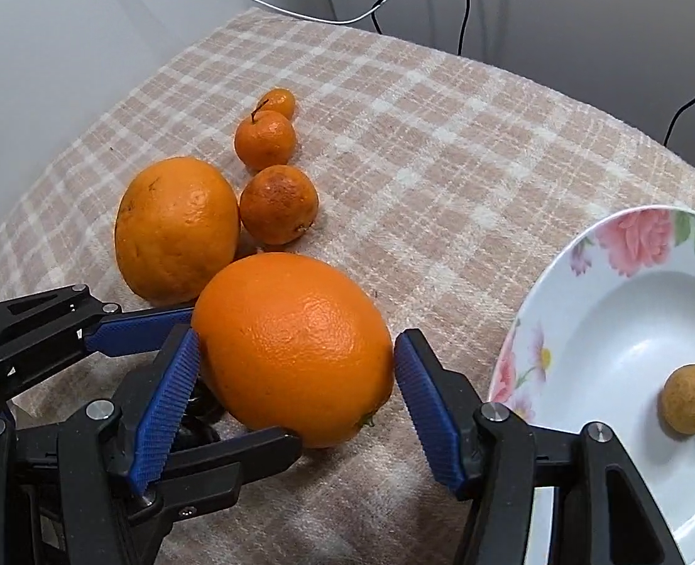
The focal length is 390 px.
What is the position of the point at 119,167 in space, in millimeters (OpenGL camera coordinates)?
(-180, 89, -259)

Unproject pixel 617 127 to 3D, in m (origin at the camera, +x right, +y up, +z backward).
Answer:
(0.178, 0.090, -0.190)

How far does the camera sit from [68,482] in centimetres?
5.1

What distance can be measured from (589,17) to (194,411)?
16.87 inches

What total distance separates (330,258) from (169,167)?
8.9 cm

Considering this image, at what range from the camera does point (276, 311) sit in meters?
0.111

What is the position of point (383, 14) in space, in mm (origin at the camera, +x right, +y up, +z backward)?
(58, 340, -413)

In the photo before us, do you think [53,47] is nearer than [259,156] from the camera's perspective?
No

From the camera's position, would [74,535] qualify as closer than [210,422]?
Yes

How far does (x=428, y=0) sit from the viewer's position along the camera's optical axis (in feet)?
1.160

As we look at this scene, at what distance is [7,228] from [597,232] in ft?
1.453

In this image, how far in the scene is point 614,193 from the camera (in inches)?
6.73

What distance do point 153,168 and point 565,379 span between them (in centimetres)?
20.0

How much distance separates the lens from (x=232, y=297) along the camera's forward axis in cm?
11.6

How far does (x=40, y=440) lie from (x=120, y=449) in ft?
0.073

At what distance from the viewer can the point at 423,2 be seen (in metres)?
0.361

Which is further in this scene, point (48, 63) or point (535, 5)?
point (535, 5)

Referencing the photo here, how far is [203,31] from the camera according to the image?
343mm

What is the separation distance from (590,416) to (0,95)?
47.2cm

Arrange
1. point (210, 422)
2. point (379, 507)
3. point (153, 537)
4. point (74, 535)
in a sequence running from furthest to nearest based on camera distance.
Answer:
1. point (210, 422)
2. point (379, 507)
3. point (153, 537)
4. point (74, 535)

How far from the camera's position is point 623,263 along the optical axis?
13.1cm

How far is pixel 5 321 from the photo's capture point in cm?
11.4

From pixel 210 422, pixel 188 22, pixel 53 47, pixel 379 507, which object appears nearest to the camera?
pixel 379 507
